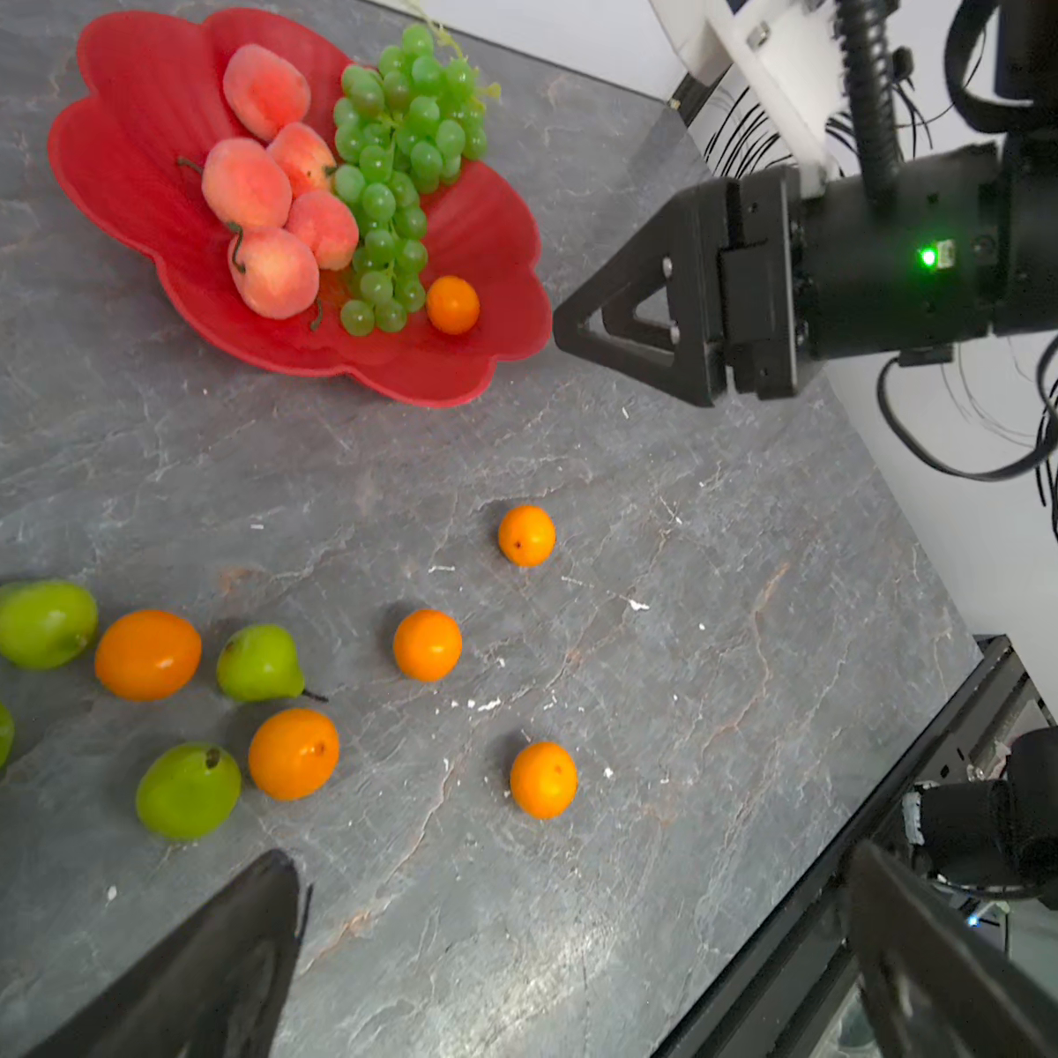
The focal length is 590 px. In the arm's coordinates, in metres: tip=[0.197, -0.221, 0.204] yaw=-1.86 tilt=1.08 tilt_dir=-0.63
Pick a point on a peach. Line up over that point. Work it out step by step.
Peach: pixel (267, 90)
Where the gripper would land: (314, 882)
Offset right in the image ≈ -0.109 m
Offset up in the image ≈ 0.362 m
Image right, in the arm's axes = (cos(yaw), sin(yaw)) = (cos(-1.86), sin(-1.86)) = (-0.285, -0.958)
Image up, in the arm's axes = (-sin(yaw), cos(yaw)) = (0.958, -0.285)
Move = offset right × image right + offset up × image up = -0.109 × (-0.285, -0.958) + 0.362 × (0.958, -0.285) = (0.378, 0.001) m
New position = tip + move = (0.197, -0.221) + (0.378, 0.001) = (0.575, -0.220) m
Distance to move = √(0.378² + 0.001²) = 0.378 m
Lined up before moving (within 0.02 m)? 0.378 ≥ 0.02, so no
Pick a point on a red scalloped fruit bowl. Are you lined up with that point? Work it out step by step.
Red scalloped fruit bowl: pixel (150, 115)
Where the gripper would land: (314, 882)
Offset right in the image ≈ -0.154 m
Offset up in the image ≈ 0.327 m
Image right, in the arm's axes = (cos(yaw), sin(yaw)) = (cos(-1.86), sin(-1.86)) = (-0.285, -0.958)
Image up, in the arm's axes = (-sin(yaw), cos(yaw)) = (0.958, -0.285)
Move = offset right × image right + offset up × image up = -0.154 × (-0.285, -0.958) + 0.327 × (0.958, -0.285) = (0.357, 0.054) m
New position = tip + move = (0.197, -0.221) + (0.357, 0.054) = (0.554, -0.167) m
Distance to move = √(0.357² + 0.054²) = 0.361 m
Lined up (within 0.02 m)? 0.361 ≥ 0.02, so no
